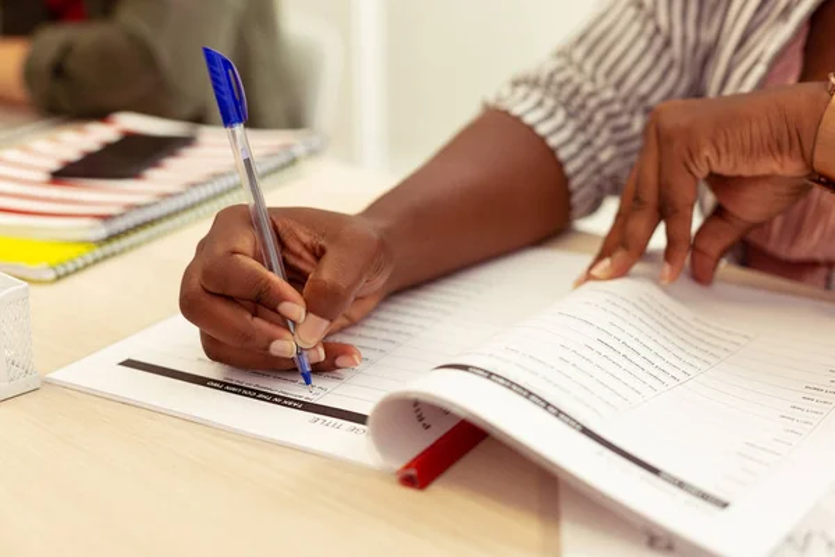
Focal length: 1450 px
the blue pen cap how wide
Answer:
0.4 inches
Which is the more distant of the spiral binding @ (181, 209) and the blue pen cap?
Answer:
The spiral binding
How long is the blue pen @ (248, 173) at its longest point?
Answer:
5.7 inches
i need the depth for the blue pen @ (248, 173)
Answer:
23.9 inches
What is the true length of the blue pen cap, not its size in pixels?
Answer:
1.2 inches
